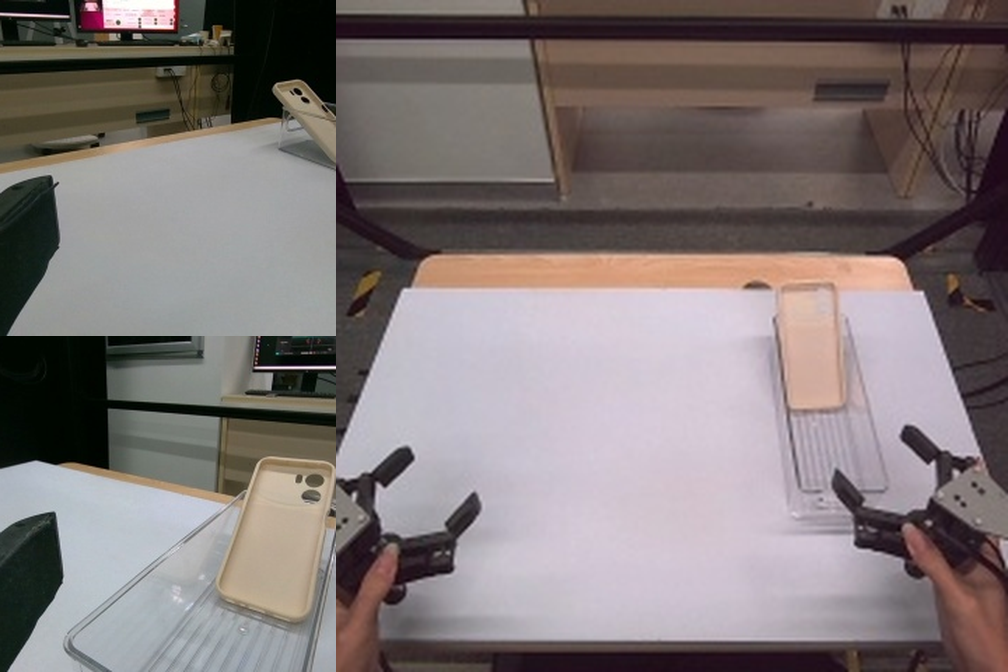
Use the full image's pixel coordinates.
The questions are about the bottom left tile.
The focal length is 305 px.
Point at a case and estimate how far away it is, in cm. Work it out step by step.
Position in the image: (276, 535)
Edges: (237, 527), (322, 544)
Apparent size = √((322 − 237)² + (544 − 527)²) = 87 px
True size ≈ 7.6 cm
Depth = focal length × true size ÷ apparent size = 305 × 7.6 ÷ 87 = 26.6 cm
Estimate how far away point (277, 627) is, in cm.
23.6
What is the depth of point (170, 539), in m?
0.372
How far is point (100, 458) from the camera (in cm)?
170.2
